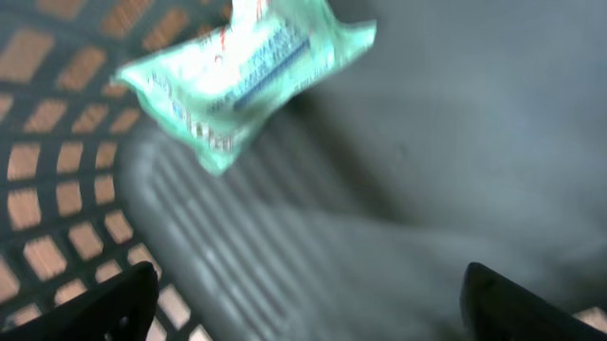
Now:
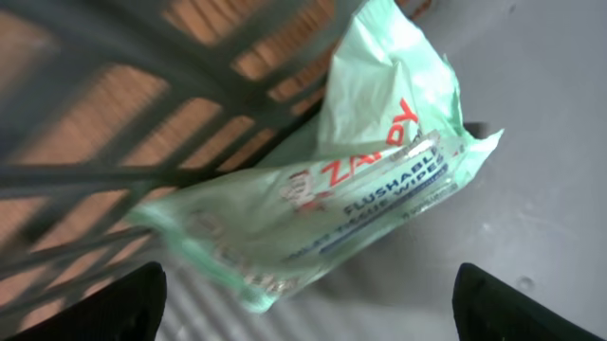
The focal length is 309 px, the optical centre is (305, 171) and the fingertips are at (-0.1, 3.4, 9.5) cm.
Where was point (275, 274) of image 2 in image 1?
[209, 125]
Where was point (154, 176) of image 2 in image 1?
[124, 46]
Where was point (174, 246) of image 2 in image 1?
[147, 106]
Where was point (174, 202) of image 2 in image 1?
[140, 68]
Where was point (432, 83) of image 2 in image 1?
out of view
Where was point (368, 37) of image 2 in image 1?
out of view
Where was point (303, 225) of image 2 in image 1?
[212, 81]
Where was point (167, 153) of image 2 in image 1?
[129, 29]
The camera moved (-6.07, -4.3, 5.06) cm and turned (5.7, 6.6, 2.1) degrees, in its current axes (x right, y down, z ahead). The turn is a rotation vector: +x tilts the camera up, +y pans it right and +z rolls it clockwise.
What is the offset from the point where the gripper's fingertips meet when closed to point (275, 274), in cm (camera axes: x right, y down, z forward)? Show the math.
Match in image 1: (209, 125)
Lens distortion: small
Without the rotation = (209, 125) rotated by (-5.7, -6.6, -2.1) degrees = (168, 159)
Parallax in y = 159 - 274 = -115 px
Pixels from centre = 159 - 171 = -12 px
Depth = (focal length * move down - pixels from centre * move ahead) / parallax = (309 * (-4.3) - (-12) * 5.06) / (-115) = (-1328.7 - (-60.72)) / (-115) = -1267.98 / (-115) = 11.0 cm
Right of the camera = (x - centre x) * depth / focal length = (275 - 305) * 11.0 / 309 = -1.1 cm
Down from the camera = (y - centre y) * depth / focal length = (274 - 171) * 11.0 / 309 = 3.7 cm
Offset = (right, down, depth) - fingertips = (-1.1, 3.7, 11.0) - (-0.1, 3.4, 9.5) = (-1.0, 0.3, 1.5) cm
Between the fingers? maybe
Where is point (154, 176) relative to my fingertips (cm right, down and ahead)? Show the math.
Match in image 1: (124, 46)
Lens distortion: small
Without the rotation = (124, 46) rotated by (-5.7, -6.6, -2.1) degrees = (76, 80)
Parallax in y = 80 - 176 = -96 px
Pixels from centre = 80 - 171 = -91 px
Depth = (focal length * move down - pixels from centre * move ahead) / parallax = (309 * (-4.3) - (-91) * 5.06) / (-96) = (-1328.7 - (-460.46)) / (-96) = -868.24 / (-96) = 9.0 cm
Right of the camera = (x - centre x) * depth / focal length = (154 - 305) * 9.0 / 309 = -4.4 cm
Down from the camera = (y - centre y) * depth / focal length = (176 - 171) * 9.0 / 309 = 0.1 cm
Offset = (right, down, depth) - fingertips = (-4.4, 0.1, 9.0) - (-0.1, 3.4, 9.5) = (-4.3, -3.3, -0.5) cm
Between the fingers? no
